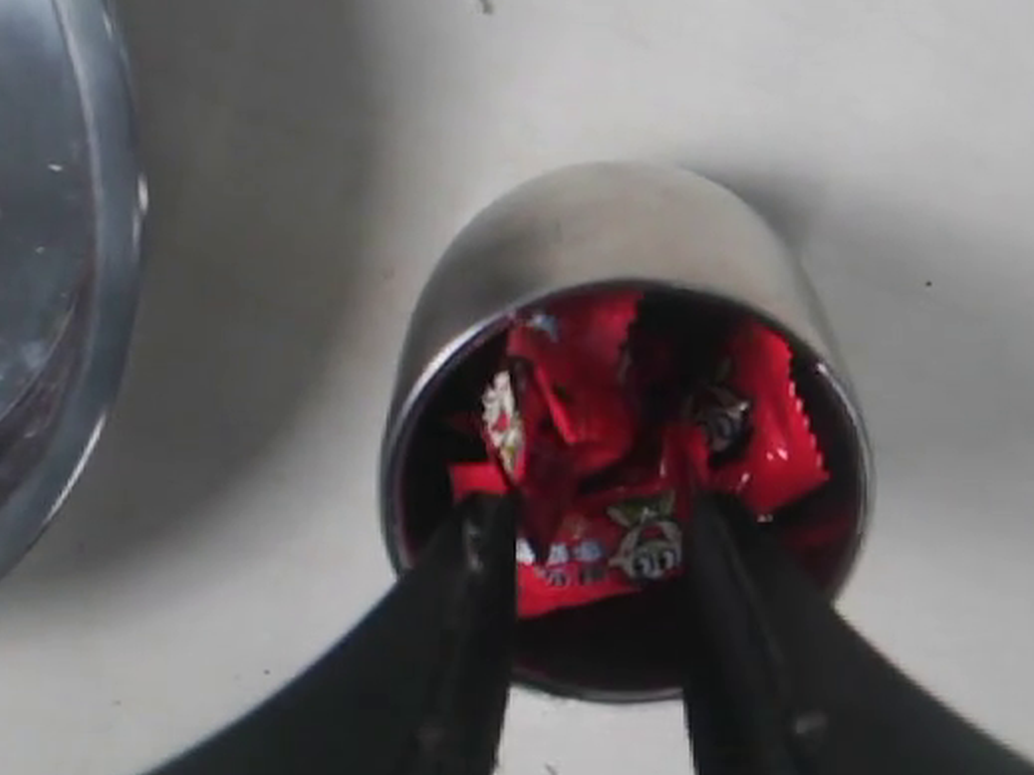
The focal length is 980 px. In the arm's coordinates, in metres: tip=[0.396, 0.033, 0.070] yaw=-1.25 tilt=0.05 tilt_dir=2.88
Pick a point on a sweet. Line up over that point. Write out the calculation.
Sweet: at (584, 552)
Going straight down, the gripper lands at: (609, 476)
Error right in the picture ≈ -0.003 m
Error up in the picture ≈ -0.013 m
Picture right, in the arm's axes = (cos(yaw), sin(yaw)) = (cos(-1.25), sin(-1.25)) = (0.315, -0.949)
Picture up, in the arm's axes = (-sin(yaw), cos(yaw)) = (0.949, 0.315)
Move = error right × picture right + error up × picture up = -0.003 × (0.315, -0.949) + (-0.013) × (0.949, 0.315) = (-0.013, -0.001) m
Goal = tip + move = (0.396, 0.033) + (-0.013, -0.001) = (0.383, 0.032) m
Length of the move = √((-0.013)² + (-0.001)²) = 0.013 m
Lined up already (within 0.02 m)? 0.013 < 0.02, so yes
